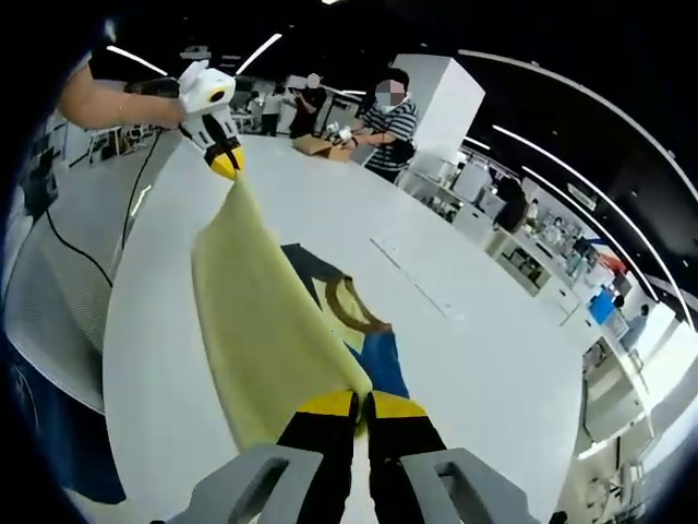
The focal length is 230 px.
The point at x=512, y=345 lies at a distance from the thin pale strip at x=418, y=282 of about 27.6 centimeters.
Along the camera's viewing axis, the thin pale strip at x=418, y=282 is 49.6 centimeters out.
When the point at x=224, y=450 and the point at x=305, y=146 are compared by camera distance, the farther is the point at x=305, y=146.
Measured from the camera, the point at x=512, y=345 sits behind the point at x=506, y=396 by 12.9 centimeters.
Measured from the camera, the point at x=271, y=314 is 15.9 centimeters away.
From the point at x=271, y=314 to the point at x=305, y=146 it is 136.0 centimeters.
